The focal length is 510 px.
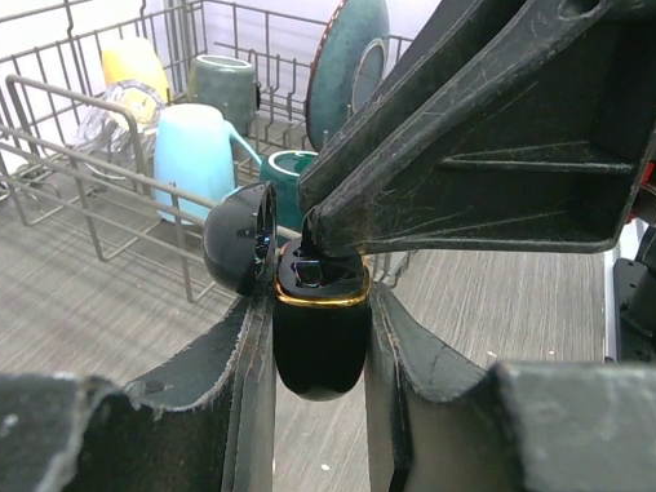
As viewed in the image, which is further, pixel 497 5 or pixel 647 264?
pixel 647 264

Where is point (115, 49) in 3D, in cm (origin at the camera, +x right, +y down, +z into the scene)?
(-27.1, -25.0, 63.7)

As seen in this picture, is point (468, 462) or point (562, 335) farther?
point (562, 335)

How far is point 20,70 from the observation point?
0.577 meters

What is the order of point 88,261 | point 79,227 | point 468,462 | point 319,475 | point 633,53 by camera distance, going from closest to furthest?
point 468,462 → point 633,53 → point 319,475 → point 88,261 → point 79,227

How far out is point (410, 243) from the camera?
0.432ft

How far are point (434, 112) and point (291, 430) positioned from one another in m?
0.323

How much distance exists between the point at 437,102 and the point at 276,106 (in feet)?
2.275

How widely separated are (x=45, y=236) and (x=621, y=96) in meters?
0.577

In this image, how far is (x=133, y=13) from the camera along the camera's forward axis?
714 millimetres

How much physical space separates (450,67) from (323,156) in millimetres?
43

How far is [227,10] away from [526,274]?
24.27 inches

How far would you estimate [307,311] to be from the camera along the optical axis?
113 millimetres

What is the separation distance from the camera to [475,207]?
5.15 inches

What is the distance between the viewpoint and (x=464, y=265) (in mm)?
557

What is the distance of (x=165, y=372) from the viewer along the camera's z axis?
8.2cm

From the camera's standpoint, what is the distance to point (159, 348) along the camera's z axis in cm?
44.2

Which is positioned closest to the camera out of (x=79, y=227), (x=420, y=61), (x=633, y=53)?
(x=633, y=53)

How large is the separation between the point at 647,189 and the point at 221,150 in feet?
1.369

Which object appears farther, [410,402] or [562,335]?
[562,335]

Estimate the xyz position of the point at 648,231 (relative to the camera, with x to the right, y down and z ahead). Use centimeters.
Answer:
(27.7, -1.2, 43.1)

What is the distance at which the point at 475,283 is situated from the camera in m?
0.535

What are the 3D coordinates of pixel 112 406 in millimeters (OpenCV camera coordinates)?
(-17, 12, 40)
